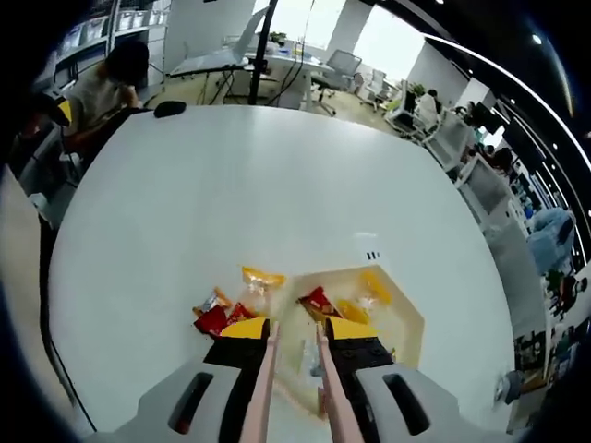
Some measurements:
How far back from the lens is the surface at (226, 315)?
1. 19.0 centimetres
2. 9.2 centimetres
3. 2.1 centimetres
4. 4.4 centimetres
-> 1
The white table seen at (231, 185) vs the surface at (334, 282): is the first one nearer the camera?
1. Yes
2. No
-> 2
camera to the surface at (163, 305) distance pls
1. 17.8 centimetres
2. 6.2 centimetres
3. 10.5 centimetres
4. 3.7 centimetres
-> 1
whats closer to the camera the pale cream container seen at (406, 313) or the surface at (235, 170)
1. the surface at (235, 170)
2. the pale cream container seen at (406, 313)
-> 2
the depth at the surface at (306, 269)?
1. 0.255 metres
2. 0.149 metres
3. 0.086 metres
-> 1
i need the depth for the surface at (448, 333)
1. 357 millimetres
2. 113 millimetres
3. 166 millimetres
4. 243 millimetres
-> 4
